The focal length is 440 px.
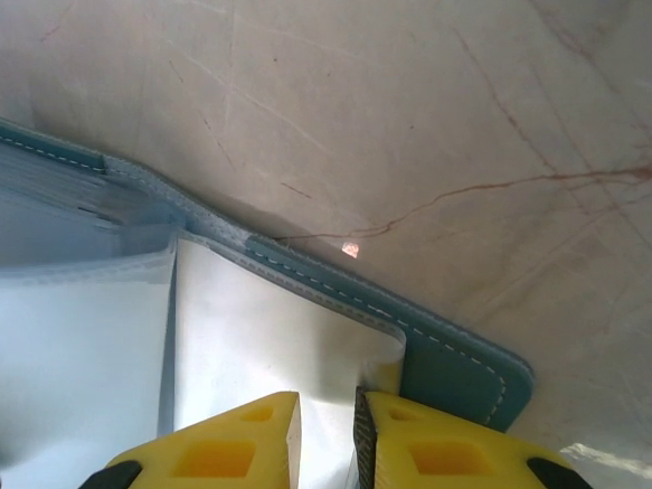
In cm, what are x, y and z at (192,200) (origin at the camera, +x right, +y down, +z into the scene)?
(-2.8, -0.9, 9.4)

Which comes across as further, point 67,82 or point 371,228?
point 67,82

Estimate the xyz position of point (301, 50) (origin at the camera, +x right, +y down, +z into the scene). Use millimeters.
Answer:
(-4, -30, 69)

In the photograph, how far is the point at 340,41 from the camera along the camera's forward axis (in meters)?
0.07

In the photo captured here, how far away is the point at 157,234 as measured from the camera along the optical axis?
93mm

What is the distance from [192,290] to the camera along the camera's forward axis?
0.332ft

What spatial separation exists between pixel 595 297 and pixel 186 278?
3.17 inches

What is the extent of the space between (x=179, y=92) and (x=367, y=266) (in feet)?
0.16

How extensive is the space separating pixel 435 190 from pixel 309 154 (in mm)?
23

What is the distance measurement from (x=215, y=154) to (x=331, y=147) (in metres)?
0.03

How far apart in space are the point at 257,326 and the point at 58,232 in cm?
4.6

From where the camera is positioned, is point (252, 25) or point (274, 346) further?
point (274, 346)

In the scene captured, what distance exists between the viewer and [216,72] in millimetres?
78

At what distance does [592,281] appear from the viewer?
62 millimetres

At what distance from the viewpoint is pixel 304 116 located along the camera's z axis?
0.07 meters

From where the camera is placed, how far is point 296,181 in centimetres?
8.0

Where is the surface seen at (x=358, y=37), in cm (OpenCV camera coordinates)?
(0.5, -3.0, 6.3)

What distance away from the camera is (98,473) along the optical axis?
0.06 m

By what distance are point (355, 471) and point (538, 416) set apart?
45 millimetres

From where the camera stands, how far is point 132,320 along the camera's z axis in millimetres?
102

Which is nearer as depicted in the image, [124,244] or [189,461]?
[189,461]
